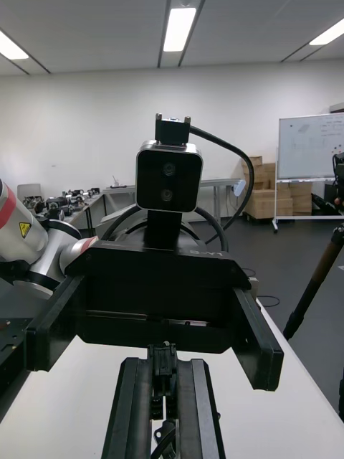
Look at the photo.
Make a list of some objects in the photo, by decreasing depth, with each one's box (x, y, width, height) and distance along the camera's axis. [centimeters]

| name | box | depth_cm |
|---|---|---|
| brown cardboard box | [267, 172, 8, 17] | 487.0 |
| brown cardboard box | [264, 163, 11, 12] | 484.9 |
| brown cardboard box | [245, 198, 29, 21] | 483.3 |
| brown cardboard box | [293, 202, 19, 12] | 480.7 |
| brown cardboard box | [292, 194, 20, 13] | 477.1 |
| brown cardboard box | [289, 182, 23, 15] | 473.1 |
| brown cardboard box | [277, 198, 16, 18] | 472.7 |
| brown cardboard box | [277, 188, 15, 12] | 471.0 |
| brown cardboard box | [277, 183, 13, 8] | 470.0 |
| whiteboard | [277, 113, 67, 66] | 421.6 |
| black tripod | [283, 224, 61, 198] | 95.8 |

